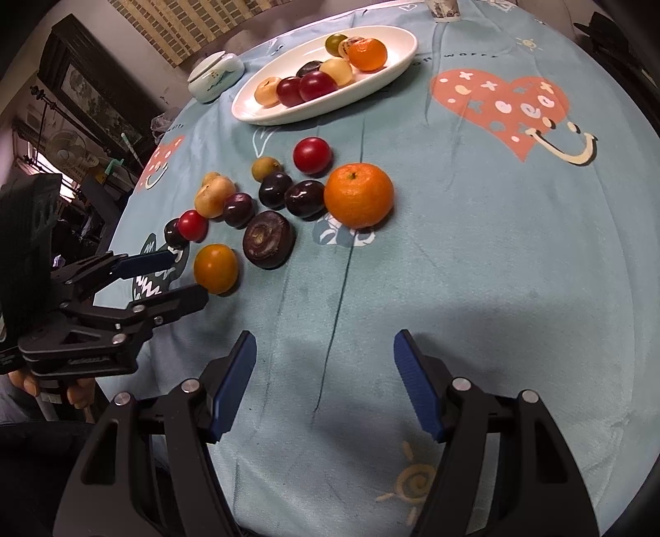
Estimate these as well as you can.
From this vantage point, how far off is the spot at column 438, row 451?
3.8 in
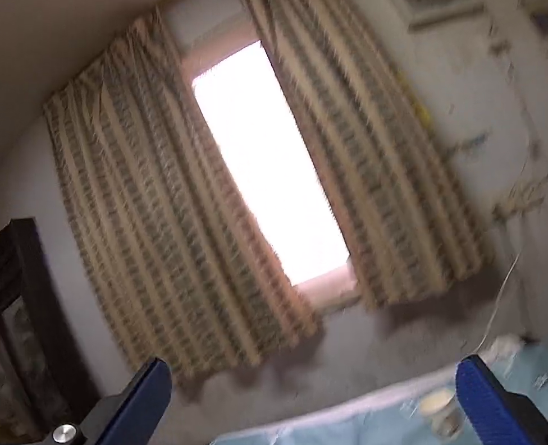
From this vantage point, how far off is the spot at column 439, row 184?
38.2 in
